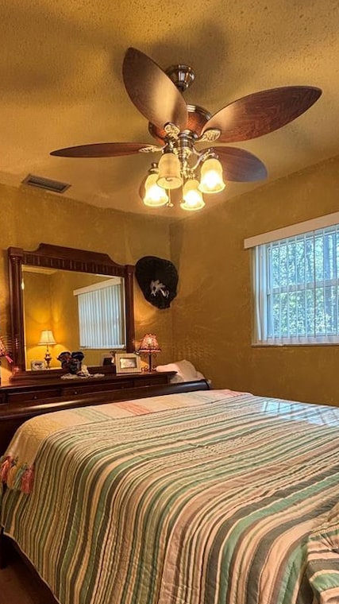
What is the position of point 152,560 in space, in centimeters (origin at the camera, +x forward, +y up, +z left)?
(89, -69, 5)

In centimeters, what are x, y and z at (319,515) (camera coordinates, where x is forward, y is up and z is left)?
(82, -51, -36)

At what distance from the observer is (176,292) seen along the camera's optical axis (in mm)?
4023

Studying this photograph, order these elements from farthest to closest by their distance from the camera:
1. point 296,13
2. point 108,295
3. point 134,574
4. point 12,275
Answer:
point 108,295
point 12,275
point 296,13
point 134,574

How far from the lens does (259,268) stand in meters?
3.32

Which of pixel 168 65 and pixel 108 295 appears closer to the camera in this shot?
pixel 168 65

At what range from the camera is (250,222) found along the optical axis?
11.2 ft

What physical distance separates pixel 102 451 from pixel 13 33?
1.79 m

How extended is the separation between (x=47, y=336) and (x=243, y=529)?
105 inches

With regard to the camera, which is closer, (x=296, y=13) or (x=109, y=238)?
(x=296, y=13)

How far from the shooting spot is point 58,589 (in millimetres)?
1170

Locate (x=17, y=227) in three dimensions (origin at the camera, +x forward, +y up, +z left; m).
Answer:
(3.15, 0.59, 1.26)

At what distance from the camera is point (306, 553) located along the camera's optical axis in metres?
0.69

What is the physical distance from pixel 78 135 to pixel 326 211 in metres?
1.84

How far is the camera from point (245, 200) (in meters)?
3.47

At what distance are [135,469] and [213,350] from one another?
2.59 meters

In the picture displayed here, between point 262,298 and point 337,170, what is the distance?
1.07m

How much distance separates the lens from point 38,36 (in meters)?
1.77

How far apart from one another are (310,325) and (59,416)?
208 centimetres

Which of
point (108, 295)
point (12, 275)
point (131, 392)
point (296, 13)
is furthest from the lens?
point (108, 295)

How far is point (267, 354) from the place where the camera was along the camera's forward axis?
318 centimetres

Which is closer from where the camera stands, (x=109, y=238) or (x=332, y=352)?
(x=332, y=352)

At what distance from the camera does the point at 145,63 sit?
1.42m
